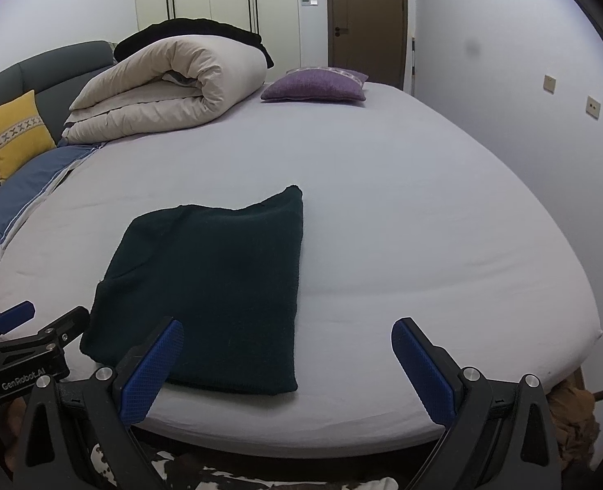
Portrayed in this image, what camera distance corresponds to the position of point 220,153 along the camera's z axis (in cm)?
58.2

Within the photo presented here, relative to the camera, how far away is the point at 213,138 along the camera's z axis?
657mm

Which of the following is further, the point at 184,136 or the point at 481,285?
the point at 184,136

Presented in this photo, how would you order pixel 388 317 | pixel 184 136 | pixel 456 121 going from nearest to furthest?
pixel 388 317 → pixel 184 136 → pixel 456 121

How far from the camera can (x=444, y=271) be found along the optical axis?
301 millimetres

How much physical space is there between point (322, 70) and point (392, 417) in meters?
1.104

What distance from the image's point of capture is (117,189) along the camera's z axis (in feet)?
1.680

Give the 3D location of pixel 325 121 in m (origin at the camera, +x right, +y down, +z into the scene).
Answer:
(0.077, -0.378, 0.713)

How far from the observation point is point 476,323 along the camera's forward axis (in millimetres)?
242

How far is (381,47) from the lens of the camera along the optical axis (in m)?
2.110

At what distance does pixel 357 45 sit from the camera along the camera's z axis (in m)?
2.142

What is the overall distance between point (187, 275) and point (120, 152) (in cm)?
75.7

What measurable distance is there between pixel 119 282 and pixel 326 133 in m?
0.593

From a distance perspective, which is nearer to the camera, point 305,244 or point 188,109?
point 305,244

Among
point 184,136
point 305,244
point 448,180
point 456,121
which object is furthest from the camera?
point 456,121

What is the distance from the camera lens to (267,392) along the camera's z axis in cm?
20.0

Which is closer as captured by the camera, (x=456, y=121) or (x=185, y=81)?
(x=185, y=81)

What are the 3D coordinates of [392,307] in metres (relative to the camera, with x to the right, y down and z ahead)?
(0.105, 0.071, 0.272)

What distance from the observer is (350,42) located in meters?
2.125

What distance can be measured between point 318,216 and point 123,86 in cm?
109.4

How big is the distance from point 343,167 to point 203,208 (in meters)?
0.290

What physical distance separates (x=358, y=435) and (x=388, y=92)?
133.4cm

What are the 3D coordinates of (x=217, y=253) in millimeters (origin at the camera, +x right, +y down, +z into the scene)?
(-110, 10, 321)
